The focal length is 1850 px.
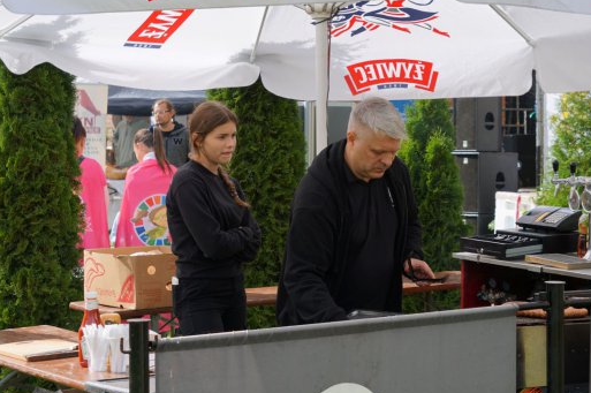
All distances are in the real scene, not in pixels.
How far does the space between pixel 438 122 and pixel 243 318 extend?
7.95 meters

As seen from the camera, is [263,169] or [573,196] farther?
[263,169]

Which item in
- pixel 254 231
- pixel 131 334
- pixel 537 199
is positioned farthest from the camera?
pixel 537 199

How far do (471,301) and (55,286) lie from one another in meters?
2.60

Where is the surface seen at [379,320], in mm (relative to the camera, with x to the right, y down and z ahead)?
(223, 330, 4914)

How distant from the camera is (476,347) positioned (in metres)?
5.27

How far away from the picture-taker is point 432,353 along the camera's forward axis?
5.12 metres

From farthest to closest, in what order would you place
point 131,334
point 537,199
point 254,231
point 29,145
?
point 537,199 > point 29,145 > point 254,231 > point 131,334

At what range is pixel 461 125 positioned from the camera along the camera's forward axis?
23.4 m

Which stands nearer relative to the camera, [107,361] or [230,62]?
[107,361]

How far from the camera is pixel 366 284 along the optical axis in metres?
6.99

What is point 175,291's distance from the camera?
27.0 ft

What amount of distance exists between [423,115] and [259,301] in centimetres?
571

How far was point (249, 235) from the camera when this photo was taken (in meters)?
8.16

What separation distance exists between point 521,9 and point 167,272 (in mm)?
2606

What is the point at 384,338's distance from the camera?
4970 mm

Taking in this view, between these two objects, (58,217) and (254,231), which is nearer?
(254,231)

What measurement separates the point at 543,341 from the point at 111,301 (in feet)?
16.4

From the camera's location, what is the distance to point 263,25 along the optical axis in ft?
37.5

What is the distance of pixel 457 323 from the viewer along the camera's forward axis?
519 cm

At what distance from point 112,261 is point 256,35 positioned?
213 cm

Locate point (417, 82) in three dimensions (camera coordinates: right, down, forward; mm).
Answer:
(748, -698, 11345)

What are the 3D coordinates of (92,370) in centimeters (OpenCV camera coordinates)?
(-75, 64, 684)
